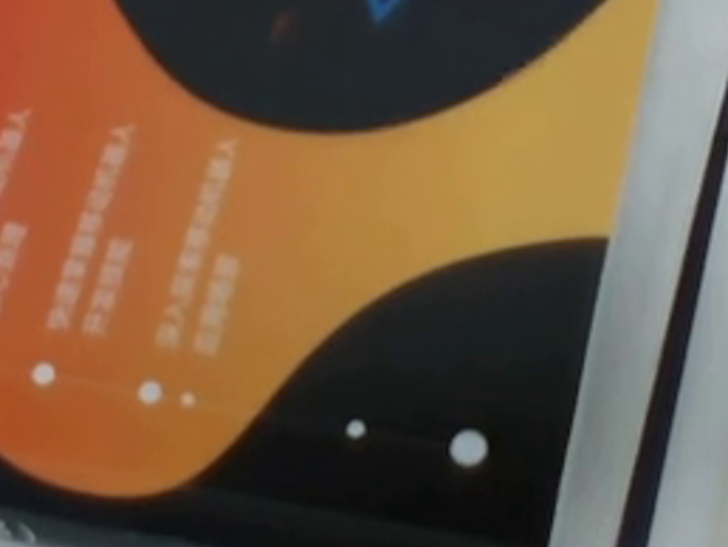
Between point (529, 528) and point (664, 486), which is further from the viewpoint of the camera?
point (664, 486)

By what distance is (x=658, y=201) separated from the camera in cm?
26.1

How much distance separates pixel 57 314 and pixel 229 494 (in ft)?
0.120

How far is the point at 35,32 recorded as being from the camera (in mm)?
258

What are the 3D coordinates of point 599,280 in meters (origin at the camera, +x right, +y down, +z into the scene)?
(0.031, 0.001, 0.229)

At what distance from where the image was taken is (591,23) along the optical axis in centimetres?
24.7

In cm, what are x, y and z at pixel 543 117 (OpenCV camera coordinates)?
(2.5, -2.2, 24.1)

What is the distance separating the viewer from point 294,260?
23.5 centimetres

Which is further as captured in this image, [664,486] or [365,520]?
[664,486]

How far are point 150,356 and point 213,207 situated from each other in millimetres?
24

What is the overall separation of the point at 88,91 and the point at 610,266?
0.263 ft

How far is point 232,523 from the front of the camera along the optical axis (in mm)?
222

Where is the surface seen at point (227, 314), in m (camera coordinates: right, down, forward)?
(-0.019, 0.006, 0.232)

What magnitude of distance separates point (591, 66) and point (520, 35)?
0.011m

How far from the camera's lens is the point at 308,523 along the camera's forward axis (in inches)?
8.67

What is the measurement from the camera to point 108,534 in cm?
22.5

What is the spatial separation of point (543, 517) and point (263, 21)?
86 mm

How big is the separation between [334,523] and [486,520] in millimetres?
20

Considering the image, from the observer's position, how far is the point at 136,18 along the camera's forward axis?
10.09 inches

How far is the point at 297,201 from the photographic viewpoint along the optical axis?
23.9 cm
